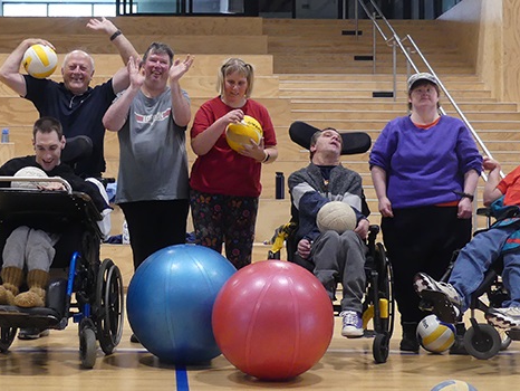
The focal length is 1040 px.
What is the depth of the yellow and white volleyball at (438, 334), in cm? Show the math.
Endpoints: (416, 333), (455, 333)
Actual span ~ 17.0 cm
Span in pixels = 455 - 416 = 39 px
Depth = focal length * actual span / span in pixels = 1040 * 17.0 / 39 = 453.3 cm
